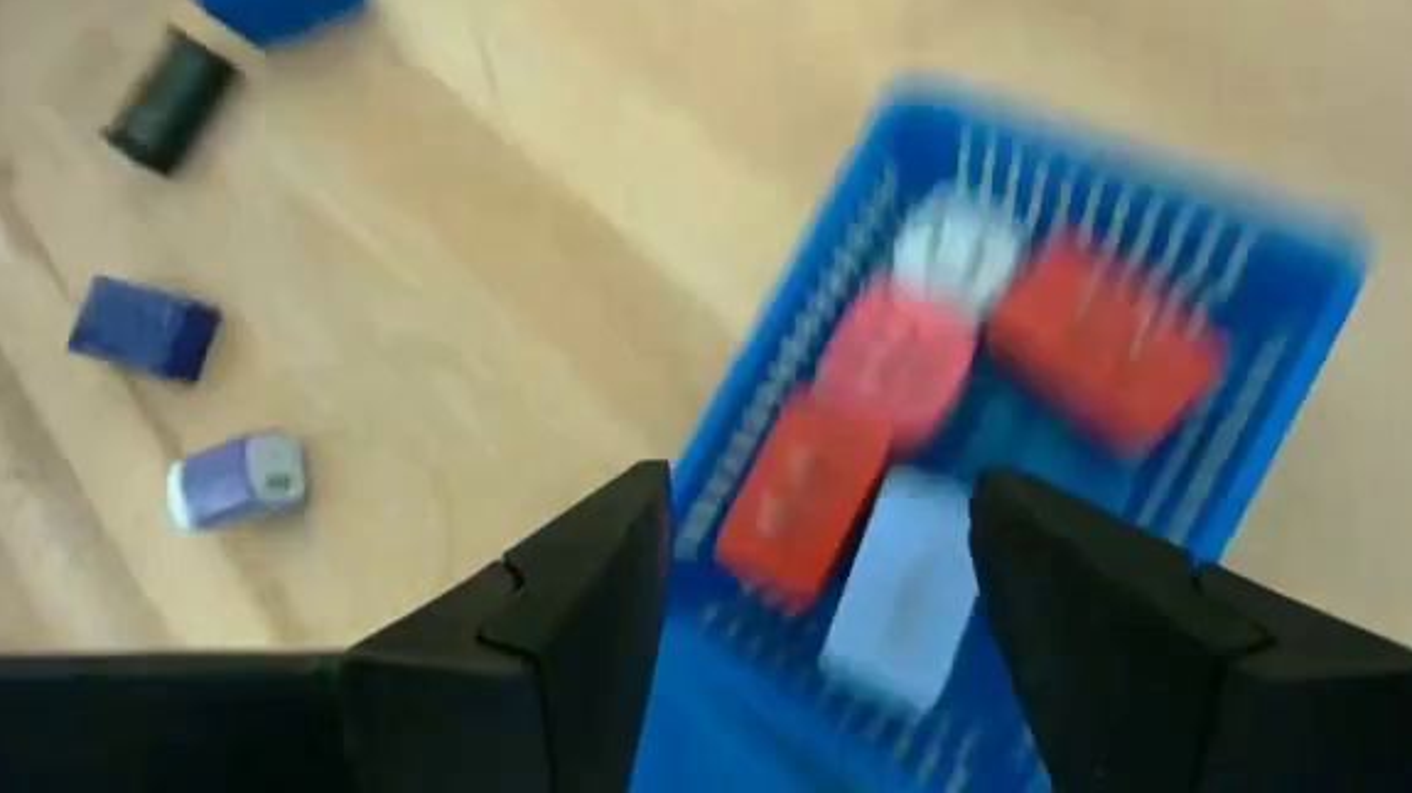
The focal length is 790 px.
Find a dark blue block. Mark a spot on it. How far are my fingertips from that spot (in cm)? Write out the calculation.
Where the fingertips would meet: at (816, 488), depth ≈ 10.9 cm
Dark blue block: at (143, 327), depth ≈ 32.9 cm
Ahead = object depth - fingertip depth = 32.9 - 10.9 = 22.0 cm
Right of the fingertips ≈ -26.1 cm
Down from the fingertips ≈ -2.9 cm
Total distance = sqrt(ahead^2 + right^2 + down^2) = sqrt(22.0^2 + (-26.1)^2 + (-2.9)^2) = 34.3 cm
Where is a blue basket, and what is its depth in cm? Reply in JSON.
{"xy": [1263, 254], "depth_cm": 17.1}
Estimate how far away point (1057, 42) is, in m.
0.25
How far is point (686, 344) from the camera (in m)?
0.27
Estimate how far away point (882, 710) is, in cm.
18.7
